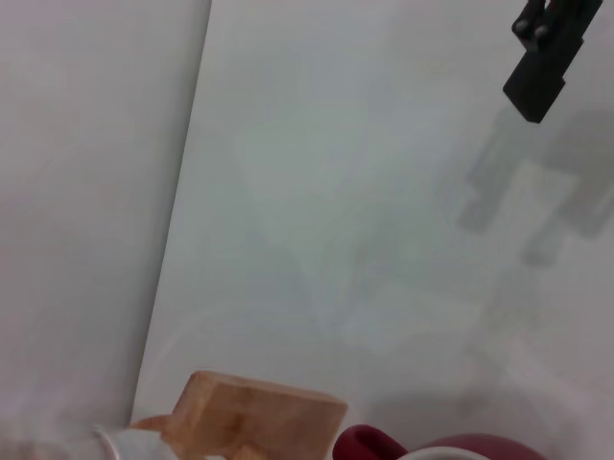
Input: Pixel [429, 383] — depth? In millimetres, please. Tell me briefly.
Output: Estimated at 327 mm.
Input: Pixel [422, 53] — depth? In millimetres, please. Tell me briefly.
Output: Estimated at 395 mm.
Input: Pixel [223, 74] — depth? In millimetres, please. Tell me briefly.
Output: Estimated at 482 mm.
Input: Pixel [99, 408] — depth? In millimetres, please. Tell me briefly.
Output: Estimated at 412 mm.
